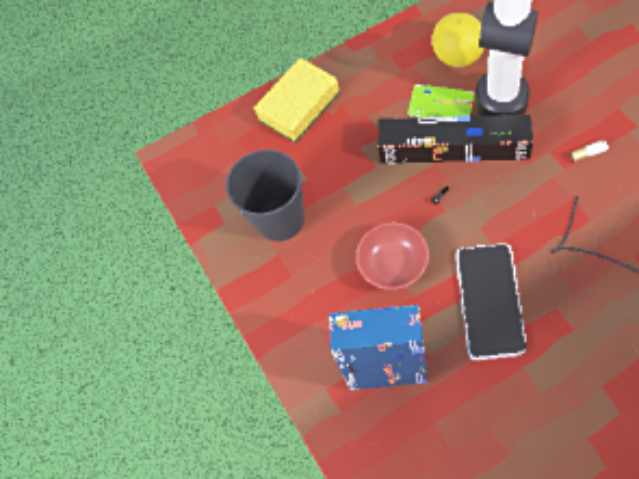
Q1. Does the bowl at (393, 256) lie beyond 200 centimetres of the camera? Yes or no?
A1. No

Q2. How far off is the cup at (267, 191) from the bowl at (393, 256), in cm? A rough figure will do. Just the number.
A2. 19

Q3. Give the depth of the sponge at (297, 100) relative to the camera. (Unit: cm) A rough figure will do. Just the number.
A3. 109

